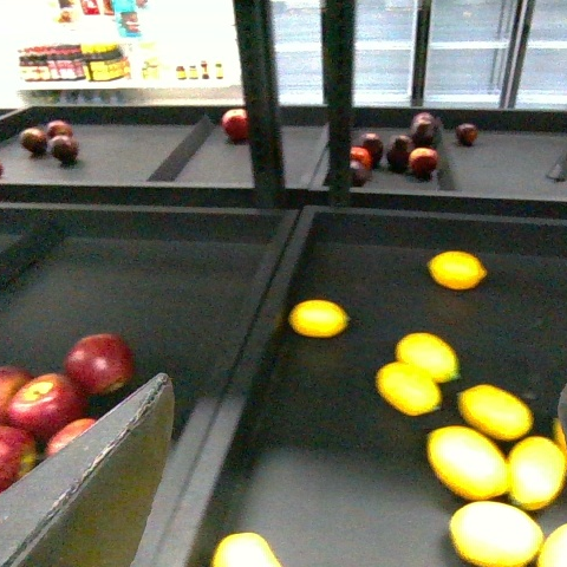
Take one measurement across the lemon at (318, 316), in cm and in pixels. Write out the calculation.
True size ≈ 6.2 cm
Endpoints: (318, 299), (318, 338)
Size in pixels = 338 - 299 = 39 px
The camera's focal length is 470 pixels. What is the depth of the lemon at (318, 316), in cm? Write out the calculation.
Distance = focal length × true size / size in pixels = 470 × 6.2 / 39 = 74.7 cm
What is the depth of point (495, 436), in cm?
54.2
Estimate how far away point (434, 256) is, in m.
0.898
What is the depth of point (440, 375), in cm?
62.0
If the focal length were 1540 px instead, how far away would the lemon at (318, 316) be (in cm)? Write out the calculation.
Distance = focal length × true size / size in pixels = 1540 × 6.2 / 39 = 244.8 cm
